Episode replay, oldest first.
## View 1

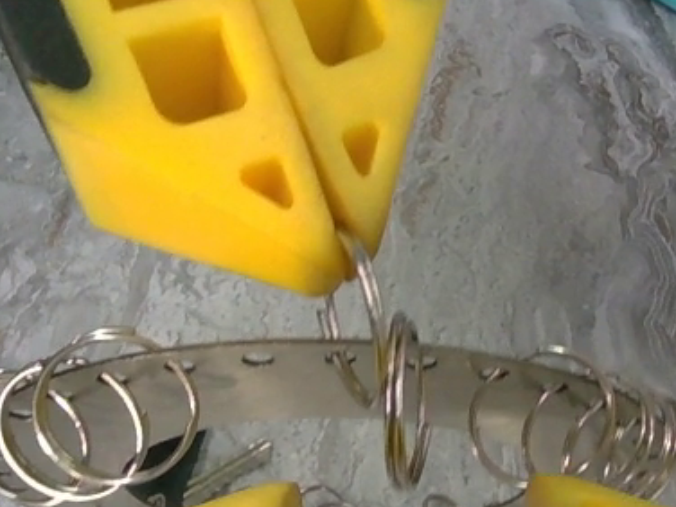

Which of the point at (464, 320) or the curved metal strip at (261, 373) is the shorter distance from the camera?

The curved metal strip at (261, 373).

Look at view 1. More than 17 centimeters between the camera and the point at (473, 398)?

No.

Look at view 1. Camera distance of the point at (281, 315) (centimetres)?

About 26.0 centimeters.

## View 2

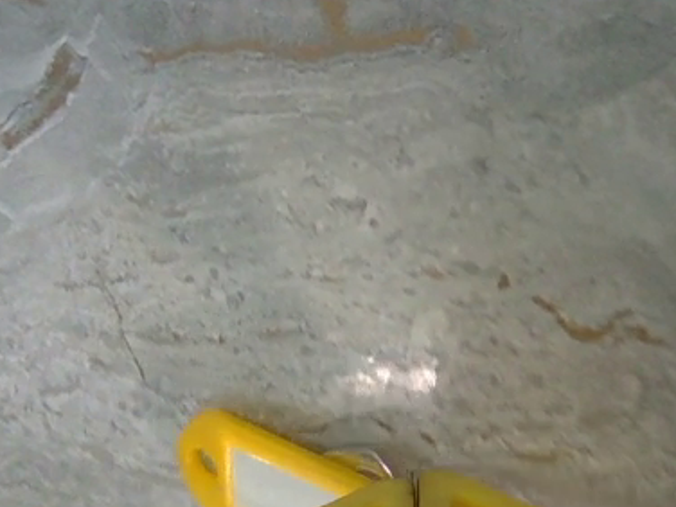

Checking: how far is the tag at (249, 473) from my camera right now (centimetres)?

About 11.5 centimeters.

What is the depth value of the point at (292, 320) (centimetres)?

About 10.6 centimeters.

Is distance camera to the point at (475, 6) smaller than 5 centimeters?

No.

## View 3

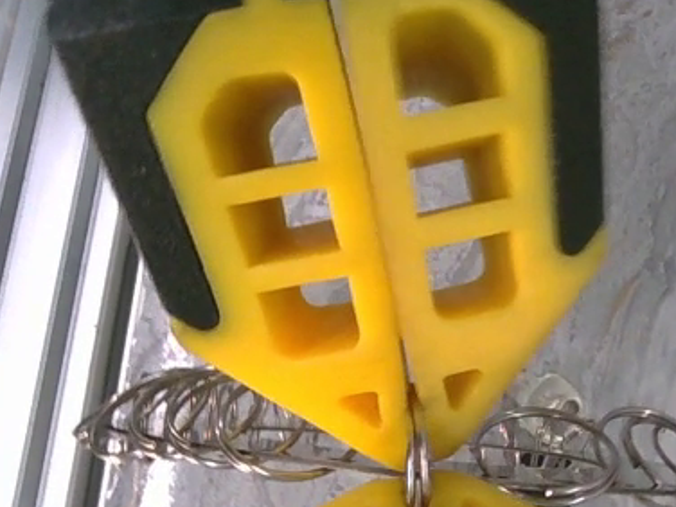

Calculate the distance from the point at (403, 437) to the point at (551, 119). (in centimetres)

About 4.3 centimeters.

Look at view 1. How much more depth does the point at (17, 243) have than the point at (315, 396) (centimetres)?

About 17.1 centimeters.

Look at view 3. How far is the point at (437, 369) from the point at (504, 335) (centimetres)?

About 0.9 centimeters.

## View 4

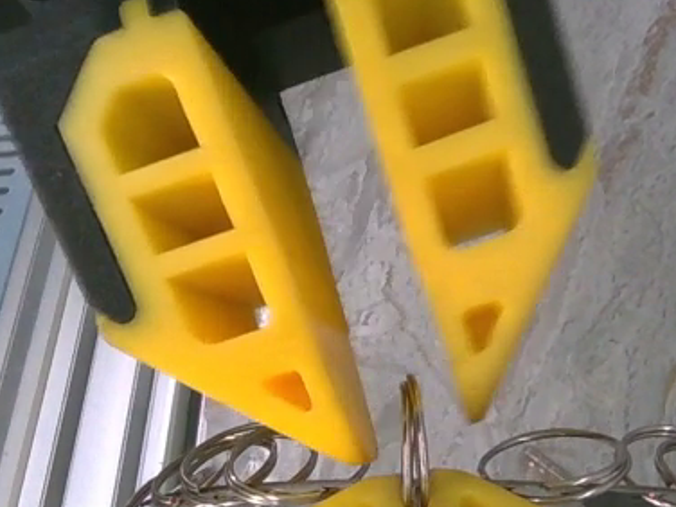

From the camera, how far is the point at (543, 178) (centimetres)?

About 8.5 centimeters.

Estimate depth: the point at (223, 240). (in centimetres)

About 9.0 centimeters.

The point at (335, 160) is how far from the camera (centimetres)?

About 32.3 centimeters.

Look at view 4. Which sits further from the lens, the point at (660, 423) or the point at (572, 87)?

The point at (660, 423).

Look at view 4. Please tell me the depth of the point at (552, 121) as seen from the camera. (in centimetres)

About 8.4 centimeters.

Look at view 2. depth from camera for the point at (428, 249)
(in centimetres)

About 9.2 centimeters.

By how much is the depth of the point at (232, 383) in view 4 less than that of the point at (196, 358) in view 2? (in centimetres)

2.5 centimeters.

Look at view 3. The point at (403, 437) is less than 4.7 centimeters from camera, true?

No.

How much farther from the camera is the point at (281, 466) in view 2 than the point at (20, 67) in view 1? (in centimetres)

3.7 centimeters.

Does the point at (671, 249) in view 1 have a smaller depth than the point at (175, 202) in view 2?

No.

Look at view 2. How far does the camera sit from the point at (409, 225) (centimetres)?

About 9.3 centimeters.

